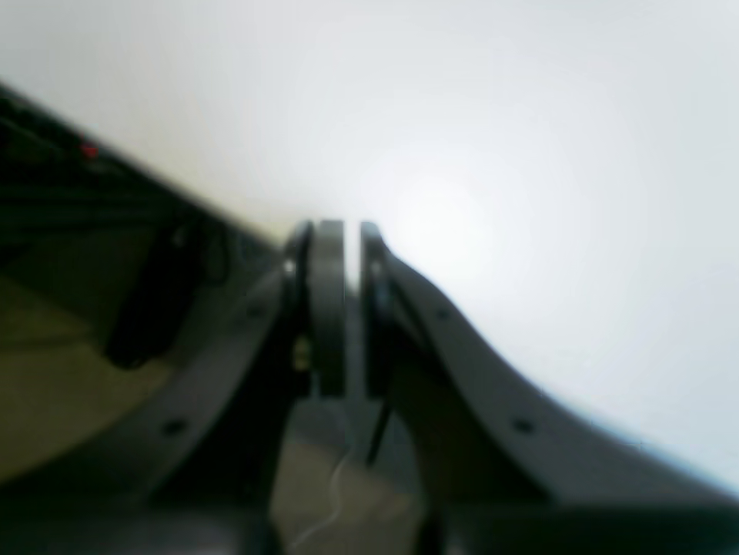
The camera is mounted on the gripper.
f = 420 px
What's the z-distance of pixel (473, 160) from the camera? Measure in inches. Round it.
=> It's roughly 6 inches from the lens.
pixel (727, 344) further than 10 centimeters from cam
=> yes
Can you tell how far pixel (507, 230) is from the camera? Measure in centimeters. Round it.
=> The depth is 17 centimeters.
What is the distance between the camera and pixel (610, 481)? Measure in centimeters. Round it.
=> About 5 centimeters.
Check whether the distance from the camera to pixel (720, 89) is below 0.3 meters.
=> yes
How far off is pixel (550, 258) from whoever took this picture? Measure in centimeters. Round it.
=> Maybe 17 centimeters.
